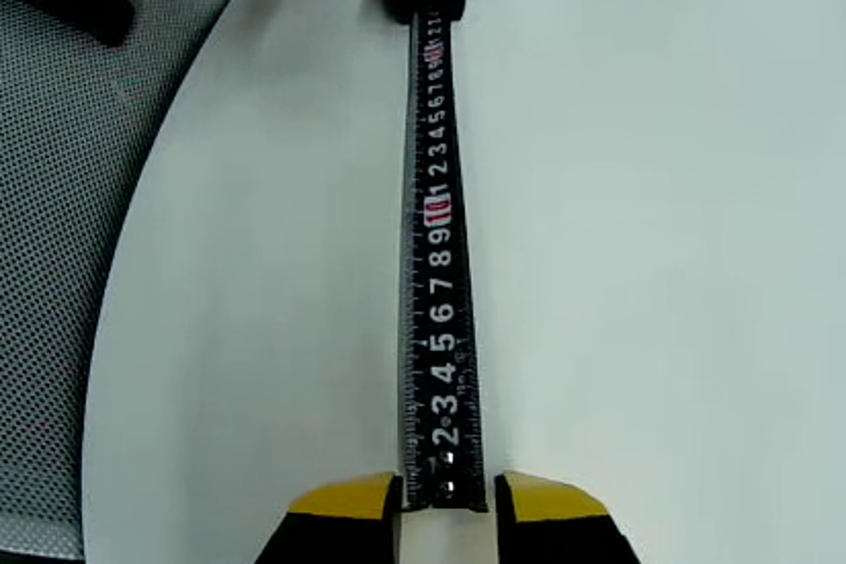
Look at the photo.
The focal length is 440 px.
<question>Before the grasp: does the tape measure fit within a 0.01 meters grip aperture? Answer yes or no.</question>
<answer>No</answer>
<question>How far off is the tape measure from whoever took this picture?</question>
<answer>Looks like 0.131 meters.</answer>
